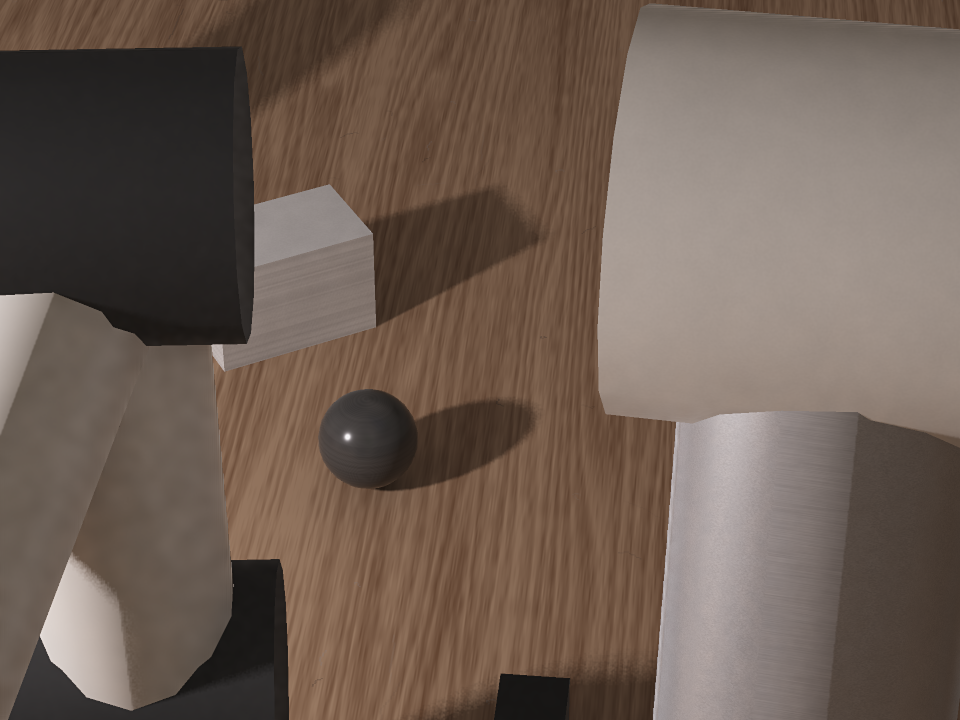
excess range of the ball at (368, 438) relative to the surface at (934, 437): 390 mm.
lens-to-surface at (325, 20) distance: 1354 mm.
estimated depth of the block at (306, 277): 1096 mm.
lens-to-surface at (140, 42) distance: 1335 mm.
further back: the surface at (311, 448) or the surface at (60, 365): The surface at (311, 448).
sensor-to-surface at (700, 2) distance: 1368 mm.
